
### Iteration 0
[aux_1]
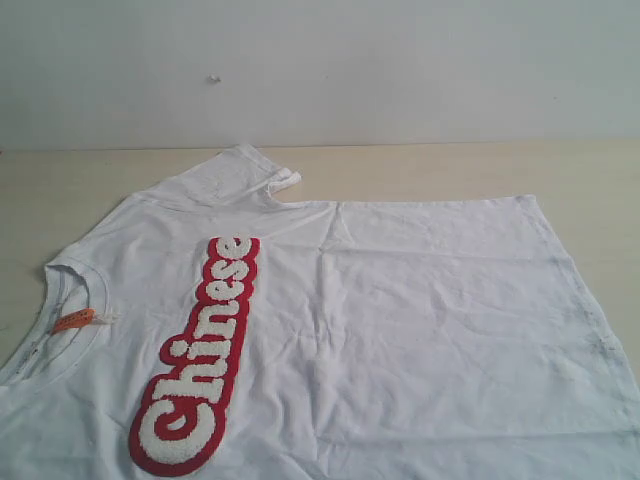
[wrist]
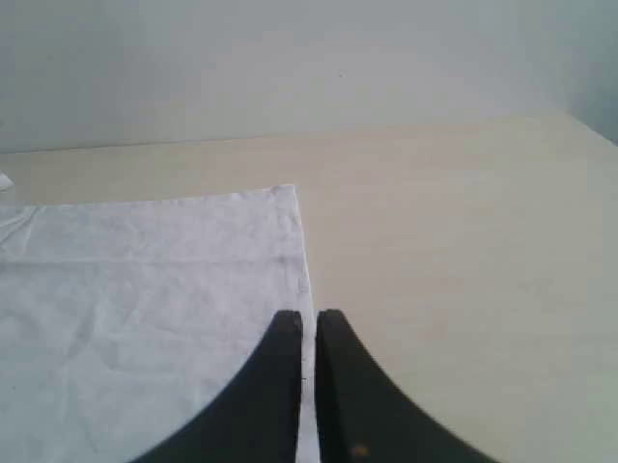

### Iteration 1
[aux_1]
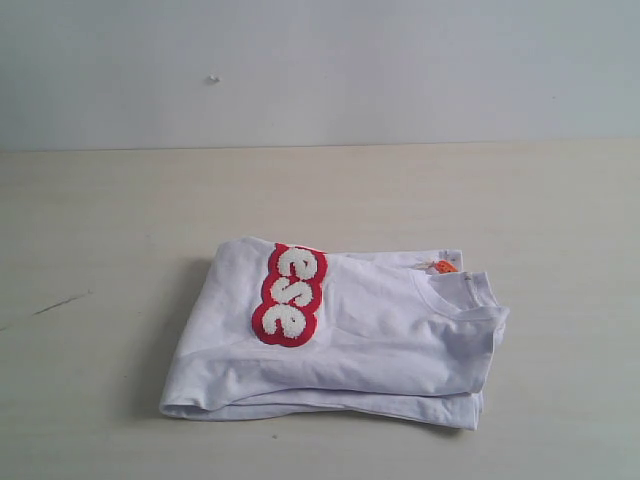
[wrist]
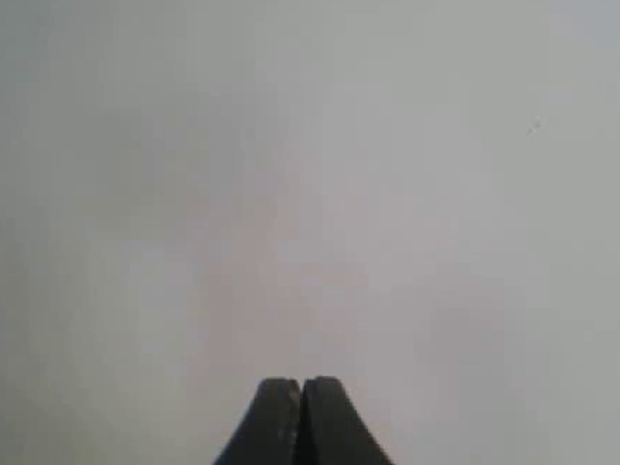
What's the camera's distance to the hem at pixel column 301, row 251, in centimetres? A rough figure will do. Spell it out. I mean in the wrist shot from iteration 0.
forty-four centimetres

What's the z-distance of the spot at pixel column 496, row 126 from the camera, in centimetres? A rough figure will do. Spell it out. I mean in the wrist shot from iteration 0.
sixty-six centimetres

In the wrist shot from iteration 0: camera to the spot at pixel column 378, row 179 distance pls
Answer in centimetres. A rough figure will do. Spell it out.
fifty-five centimetres

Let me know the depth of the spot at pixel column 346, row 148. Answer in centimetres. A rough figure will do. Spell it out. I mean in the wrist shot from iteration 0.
sixty-three centimetres

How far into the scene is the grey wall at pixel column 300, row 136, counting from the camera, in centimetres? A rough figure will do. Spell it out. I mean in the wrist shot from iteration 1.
seventy-three centimetres

